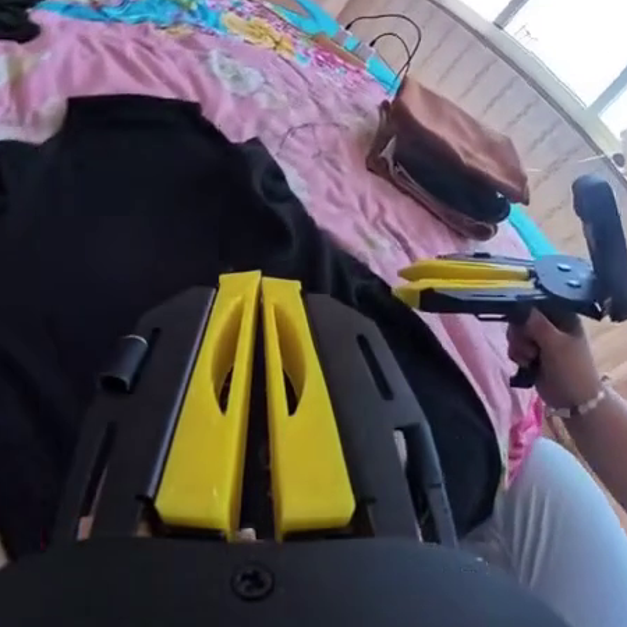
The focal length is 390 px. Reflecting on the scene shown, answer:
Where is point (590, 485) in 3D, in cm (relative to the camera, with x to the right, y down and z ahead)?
(41.8, 26.3, 48.2)

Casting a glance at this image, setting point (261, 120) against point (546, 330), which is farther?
point (261, 120)

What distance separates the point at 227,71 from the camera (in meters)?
0.562

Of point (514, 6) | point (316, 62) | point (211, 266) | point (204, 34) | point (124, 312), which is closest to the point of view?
point (124, 312)

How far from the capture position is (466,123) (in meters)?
0.780

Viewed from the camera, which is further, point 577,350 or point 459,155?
point 459,155

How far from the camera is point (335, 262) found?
431mm

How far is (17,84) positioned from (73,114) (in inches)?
3.72

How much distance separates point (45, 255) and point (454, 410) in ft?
1.445

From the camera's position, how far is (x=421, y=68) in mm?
1722

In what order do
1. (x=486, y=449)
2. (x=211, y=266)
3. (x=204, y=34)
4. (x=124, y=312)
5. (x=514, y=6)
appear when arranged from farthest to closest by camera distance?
(x=514, y=6) > (x=204, y=34) > (x=486, y=449) > (x=211, y=266) > (x=124, y=312)

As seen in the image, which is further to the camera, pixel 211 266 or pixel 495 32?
pixel 495 32

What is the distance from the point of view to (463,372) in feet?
1.537

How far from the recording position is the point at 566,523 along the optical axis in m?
0.443

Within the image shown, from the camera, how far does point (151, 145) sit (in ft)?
1.271

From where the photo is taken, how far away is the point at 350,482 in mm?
69

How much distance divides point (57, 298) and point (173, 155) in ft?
0.756

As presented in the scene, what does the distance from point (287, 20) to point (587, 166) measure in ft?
4.455

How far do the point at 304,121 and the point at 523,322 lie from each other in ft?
1.615

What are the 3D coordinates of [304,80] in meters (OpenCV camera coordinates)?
(-0.010, -0.512, 0.767)

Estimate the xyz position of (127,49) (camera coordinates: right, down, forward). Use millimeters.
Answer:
(-266, -385, 445)

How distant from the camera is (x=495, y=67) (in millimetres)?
1509

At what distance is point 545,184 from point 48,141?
1.837 meters
